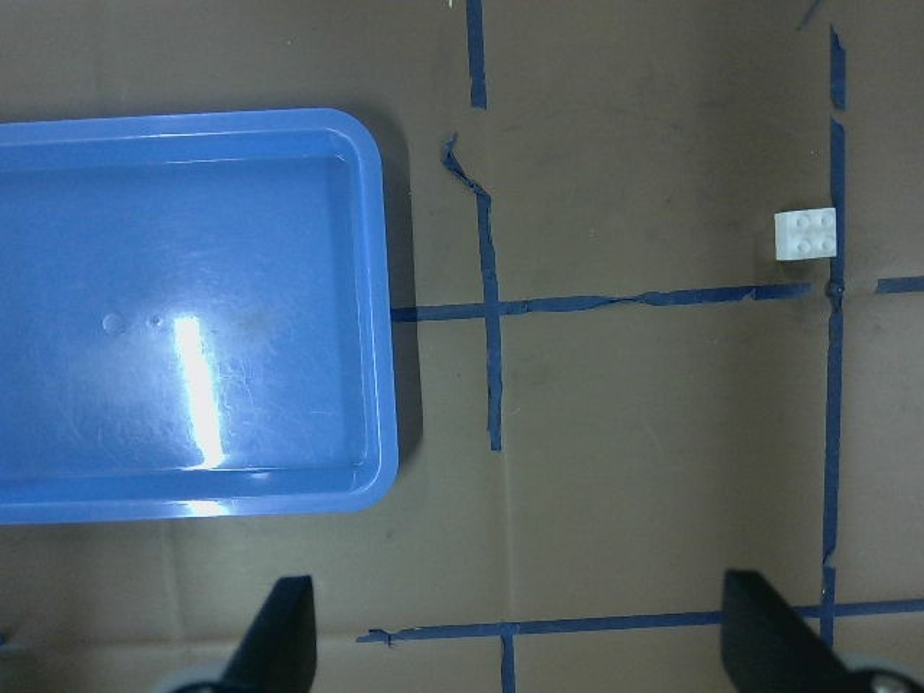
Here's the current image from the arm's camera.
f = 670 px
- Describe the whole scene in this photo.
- A brown surface is seen from above, marked with strips of blue tape that form lines and crossings. A shiny blue tray sits on the left, and a small white toy brick lies on the right. Two dark gripper fingers show at the bottom edge.
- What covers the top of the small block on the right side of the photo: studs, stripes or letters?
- Studs
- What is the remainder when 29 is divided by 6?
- The remainder is 5
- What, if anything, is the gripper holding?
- The gripper is not holding anything.
- If we only count the gripper's forward direction, how far is the white blocks at (804,234) from the fingertips?
- approx. 0.285 m
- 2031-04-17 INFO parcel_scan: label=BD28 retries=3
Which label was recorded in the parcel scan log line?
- The recorded label was BD28.
